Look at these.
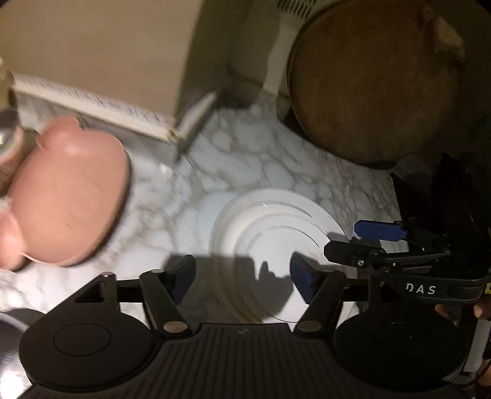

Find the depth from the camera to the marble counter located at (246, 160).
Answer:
Its depth is about 37.3 centimeters.
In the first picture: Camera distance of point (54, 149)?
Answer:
About 23.9 centimeters.
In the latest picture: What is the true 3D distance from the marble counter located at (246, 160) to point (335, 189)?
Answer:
~18.5 centimeters
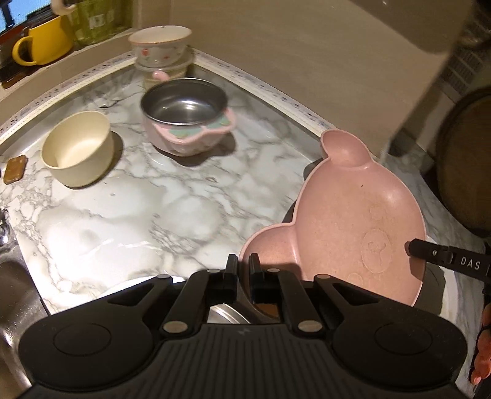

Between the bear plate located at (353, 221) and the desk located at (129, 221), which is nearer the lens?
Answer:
I'd say the bear plate.
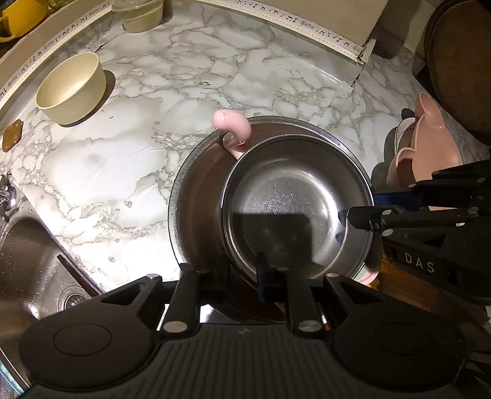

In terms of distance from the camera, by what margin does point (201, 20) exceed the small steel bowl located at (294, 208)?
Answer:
About 15.4 centimeters.
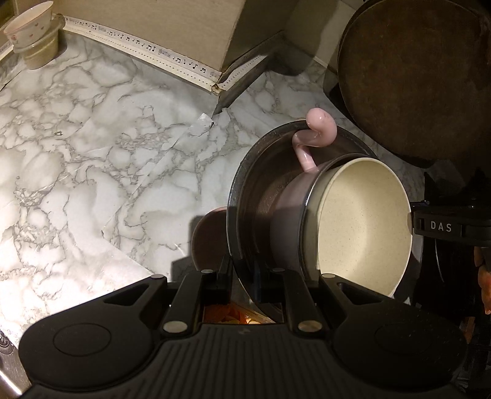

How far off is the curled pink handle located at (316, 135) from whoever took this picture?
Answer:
15.4 centimeters from the camera.
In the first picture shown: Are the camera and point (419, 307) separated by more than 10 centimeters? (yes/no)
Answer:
No
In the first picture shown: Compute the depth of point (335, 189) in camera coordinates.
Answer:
About 41.7 centimeters from the camera.
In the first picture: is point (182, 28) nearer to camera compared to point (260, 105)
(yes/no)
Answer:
Yes
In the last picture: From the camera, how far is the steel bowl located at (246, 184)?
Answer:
I'd say 16.1 centimeters.
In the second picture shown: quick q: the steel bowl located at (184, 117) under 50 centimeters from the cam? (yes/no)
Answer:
Yes
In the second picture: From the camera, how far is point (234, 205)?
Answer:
29.9 centimeters or so.
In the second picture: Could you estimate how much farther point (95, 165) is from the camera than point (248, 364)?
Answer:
20.6 centimeters farther.
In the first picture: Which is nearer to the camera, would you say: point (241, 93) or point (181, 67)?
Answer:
Point (181, 67) is closest.
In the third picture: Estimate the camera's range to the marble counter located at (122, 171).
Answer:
About 23.8 centimeters.
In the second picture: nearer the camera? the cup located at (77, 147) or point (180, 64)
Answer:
Pretty sure it's the cup located at (77, 147).
